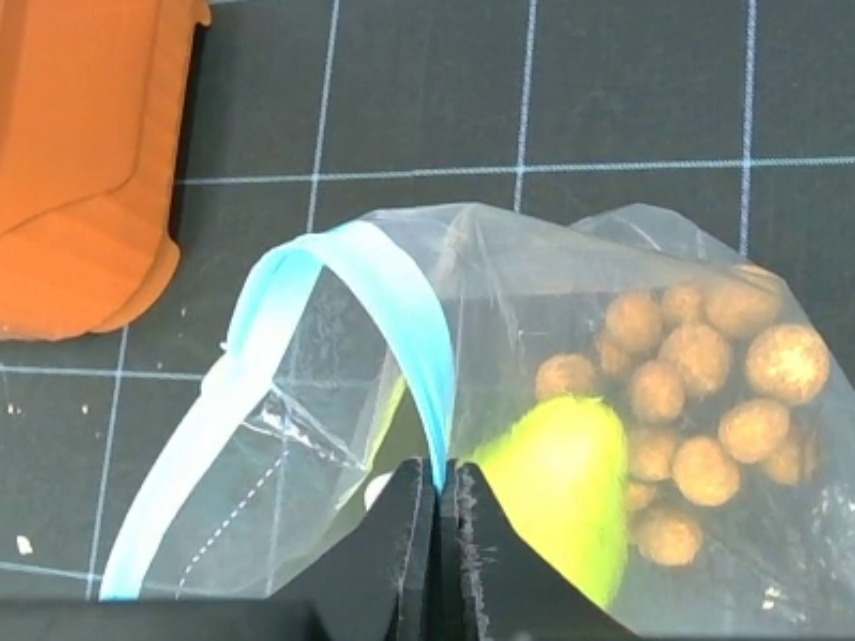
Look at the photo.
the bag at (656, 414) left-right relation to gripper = right
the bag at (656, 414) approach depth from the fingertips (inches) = 4.6
